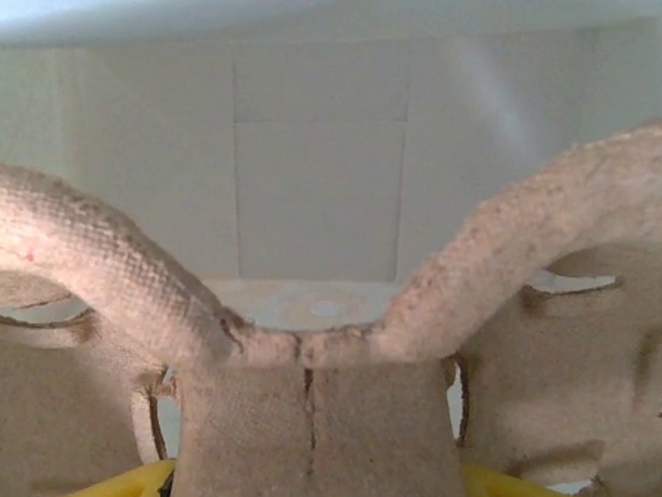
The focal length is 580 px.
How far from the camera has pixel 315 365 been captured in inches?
2.71

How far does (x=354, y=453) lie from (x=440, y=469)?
0.010m

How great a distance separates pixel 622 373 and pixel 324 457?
0.199ft

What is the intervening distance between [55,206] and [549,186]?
0.053m

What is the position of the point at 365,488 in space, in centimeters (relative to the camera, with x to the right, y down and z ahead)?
(0.4, 2.7, 6.3)

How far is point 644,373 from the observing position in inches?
3.92

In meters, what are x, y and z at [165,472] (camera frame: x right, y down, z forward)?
(-0.024, 0.033, 0.083)

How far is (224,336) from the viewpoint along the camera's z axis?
0.069 meters

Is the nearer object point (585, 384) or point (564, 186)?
point (564, 186)

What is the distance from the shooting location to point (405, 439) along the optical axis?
0.066m

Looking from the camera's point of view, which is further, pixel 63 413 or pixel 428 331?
pixel 63 413

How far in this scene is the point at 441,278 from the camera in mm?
66

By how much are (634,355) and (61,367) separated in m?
0.099

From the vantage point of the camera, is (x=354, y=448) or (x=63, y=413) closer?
(x=354, y=448)

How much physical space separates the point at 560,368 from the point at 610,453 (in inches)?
0.83

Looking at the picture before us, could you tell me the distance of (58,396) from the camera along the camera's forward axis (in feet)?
0.334

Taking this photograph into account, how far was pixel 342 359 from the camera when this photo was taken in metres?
0.069

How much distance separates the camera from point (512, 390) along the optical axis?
3.77 inches

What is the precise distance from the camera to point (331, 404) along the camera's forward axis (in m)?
0.068

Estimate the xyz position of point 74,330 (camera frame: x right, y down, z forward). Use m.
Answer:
(-0.043, 0.014, 0.096)
